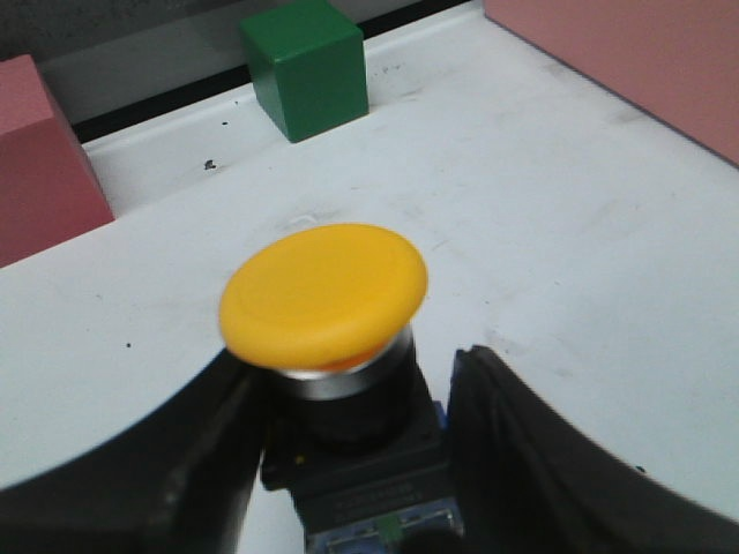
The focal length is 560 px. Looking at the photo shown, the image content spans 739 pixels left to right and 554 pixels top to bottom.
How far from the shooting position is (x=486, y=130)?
300mm

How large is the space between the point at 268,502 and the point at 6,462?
0.094m

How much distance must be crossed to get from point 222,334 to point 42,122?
0.172 m

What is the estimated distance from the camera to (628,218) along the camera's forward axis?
252 mm

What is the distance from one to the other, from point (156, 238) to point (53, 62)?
107mm

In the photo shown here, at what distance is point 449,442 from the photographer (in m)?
0.116

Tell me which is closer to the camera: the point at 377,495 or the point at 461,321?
the point at 377,495

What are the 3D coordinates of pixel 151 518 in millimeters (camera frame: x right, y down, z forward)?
(-24, 29, 62)

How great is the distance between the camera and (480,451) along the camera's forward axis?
3.92 inches

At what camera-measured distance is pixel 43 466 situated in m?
0.193

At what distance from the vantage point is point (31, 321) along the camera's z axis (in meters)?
0.235

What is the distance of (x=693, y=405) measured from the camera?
194mm

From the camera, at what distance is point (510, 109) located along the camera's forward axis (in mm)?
311

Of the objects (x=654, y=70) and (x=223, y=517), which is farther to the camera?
(x=654, y=70)

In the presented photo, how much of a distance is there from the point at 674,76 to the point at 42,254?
303mm

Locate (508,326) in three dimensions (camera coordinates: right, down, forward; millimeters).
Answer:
(54, 29, 220)

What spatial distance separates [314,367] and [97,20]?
0.844ft

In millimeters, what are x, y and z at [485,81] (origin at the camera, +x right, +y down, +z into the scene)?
(67, -99, 330)

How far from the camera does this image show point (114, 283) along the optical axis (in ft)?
0.807

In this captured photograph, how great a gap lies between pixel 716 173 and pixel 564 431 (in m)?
0.233

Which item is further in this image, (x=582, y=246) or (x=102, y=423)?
(x=582, y=246)

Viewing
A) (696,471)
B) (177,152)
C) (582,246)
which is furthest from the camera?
(177,152)

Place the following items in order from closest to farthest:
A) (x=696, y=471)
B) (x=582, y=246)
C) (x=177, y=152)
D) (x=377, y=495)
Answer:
1. (x=377, y=495)
2. (x=696, y=471)
3. (x=582, y=246)
4. (x=177, y=152)
